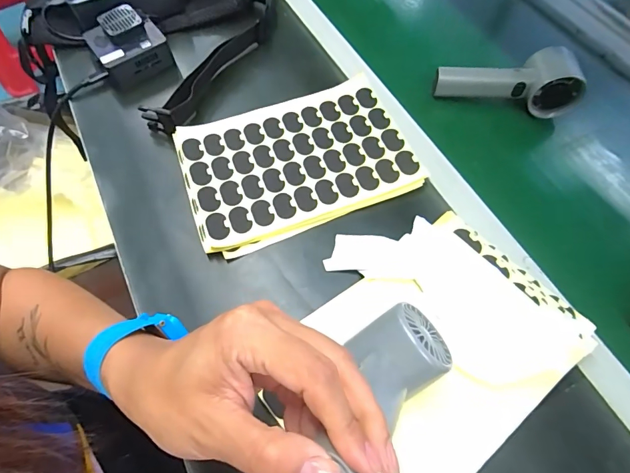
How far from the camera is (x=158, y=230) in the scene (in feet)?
1.214

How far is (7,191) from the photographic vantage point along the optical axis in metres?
0.738

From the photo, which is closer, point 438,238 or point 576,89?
point 438,238

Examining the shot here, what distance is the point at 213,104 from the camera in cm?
44.3

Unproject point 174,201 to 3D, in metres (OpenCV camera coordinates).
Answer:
(-0.141, -0.035, 0.388)

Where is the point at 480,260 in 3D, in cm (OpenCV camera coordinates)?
(14.6, 2.1, 34.0)

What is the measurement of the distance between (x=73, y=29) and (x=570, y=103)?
2.014 ft

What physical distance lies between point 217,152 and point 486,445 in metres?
0.350

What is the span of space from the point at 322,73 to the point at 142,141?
223 mm

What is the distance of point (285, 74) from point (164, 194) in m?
0.209

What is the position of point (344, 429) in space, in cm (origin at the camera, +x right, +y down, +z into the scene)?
(1.1, 7.5, 14.9)

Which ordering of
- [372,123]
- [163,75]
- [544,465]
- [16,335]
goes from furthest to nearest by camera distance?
[163,75]
[372,123]
[544,465]
[16,335]

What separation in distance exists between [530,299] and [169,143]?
394 mm

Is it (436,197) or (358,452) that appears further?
(436,197)

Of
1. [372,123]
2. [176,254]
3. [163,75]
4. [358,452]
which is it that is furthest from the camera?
[163,75]

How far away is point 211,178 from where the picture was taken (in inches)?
15.24

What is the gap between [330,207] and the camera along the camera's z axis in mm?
373

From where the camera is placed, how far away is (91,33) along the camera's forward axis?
0.462 meters

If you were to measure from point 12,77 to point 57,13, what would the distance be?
133.4cm

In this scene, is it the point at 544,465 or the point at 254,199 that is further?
the point at 254,199

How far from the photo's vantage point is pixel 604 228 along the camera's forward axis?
1.385 ft

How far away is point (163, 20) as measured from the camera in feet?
1.706

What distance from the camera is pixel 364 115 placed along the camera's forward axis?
0.422 m
